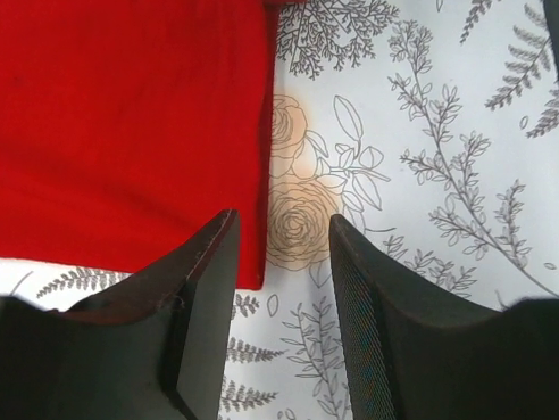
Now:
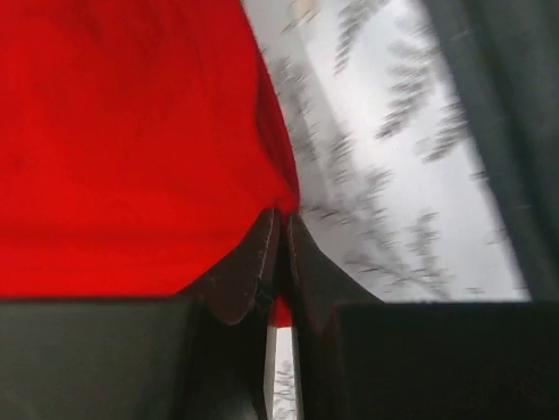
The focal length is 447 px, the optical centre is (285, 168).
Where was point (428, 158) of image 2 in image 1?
[531, 133]
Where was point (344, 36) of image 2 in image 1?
[472, 13]
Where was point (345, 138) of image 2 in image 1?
[458, 101]
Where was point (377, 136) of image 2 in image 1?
[487, 104]
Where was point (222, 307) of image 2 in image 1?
on the gripper
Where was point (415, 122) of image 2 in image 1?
[525, 98]
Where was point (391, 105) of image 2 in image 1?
[504, 79]
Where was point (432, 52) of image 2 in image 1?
[547, 41]
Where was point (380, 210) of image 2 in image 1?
[478, 173]
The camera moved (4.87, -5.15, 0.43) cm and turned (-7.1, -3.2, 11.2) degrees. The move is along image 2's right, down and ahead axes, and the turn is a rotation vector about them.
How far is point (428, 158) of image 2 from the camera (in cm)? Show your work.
In image 1: (531, 133)
Lens distortion: small
Corrected for the turn = (531, 133) rotated by (7.1, 3.2, -11.2) degrees = (553, 22)
Shift in y = 22 - 158 = -136 px
Pixels from centre = 22 - 168 = -146 px
Depth = (focal length * move down - pixels from centre * move ahead) / shift = (447 * (-5.15) - (-146) * 0.43) / (-136) = (-2302.05 - (-62.78)) / (-136) = -2239.27 / (-136) = 16.5 cm
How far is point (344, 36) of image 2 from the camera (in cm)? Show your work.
In image 1: (472, 13)
Lens distortion: small
Corrected for the turn = (472, 13) rotated by (7.1, 3.2, -11.2) degrees = (472, -96)
Shift in y = -96 - 36 = -132 px
Pixels from centre = -96 - 168 = -264 px
Depth = (focal length * move down - pixels from centre * move ahead) / shift = (447 * (-5.15) - (-264) * 0.43) / (-132) = (-2302.05 - (-113.52)) / (-132) = -2188.53 / (-132) = 16.6 cm
